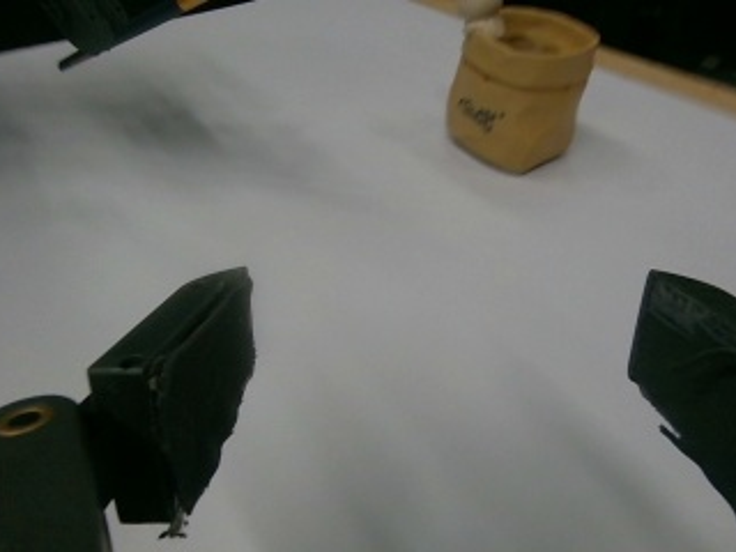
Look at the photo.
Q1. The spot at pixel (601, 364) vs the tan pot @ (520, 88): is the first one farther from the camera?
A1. No

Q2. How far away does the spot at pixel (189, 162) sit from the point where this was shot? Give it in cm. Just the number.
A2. 34.0

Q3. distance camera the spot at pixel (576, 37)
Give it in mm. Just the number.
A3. 296

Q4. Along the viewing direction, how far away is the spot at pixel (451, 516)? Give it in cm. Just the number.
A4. 17.2

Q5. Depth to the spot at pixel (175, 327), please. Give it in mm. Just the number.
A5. 75

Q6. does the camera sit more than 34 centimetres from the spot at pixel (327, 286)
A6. No

